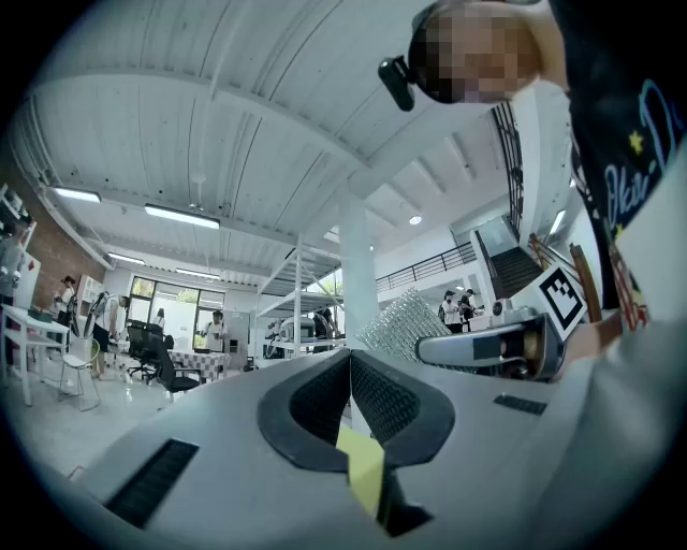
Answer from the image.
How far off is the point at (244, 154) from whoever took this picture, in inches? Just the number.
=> 56.7
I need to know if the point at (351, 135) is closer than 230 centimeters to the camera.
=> Yes.
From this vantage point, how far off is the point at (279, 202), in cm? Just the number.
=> 225.6
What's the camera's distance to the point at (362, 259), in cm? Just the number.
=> 160.0
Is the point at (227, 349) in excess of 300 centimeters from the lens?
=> Yes.
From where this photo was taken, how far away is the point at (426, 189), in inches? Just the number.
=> 222.7
